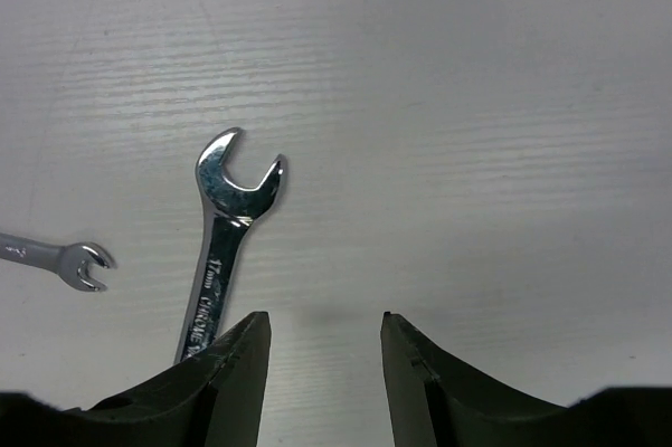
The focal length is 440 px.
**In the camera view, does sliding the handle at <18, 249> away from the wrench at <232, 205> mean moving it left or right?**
left

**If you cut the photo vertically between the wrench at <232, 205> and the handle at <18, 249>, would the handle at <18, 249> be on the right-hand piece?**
no

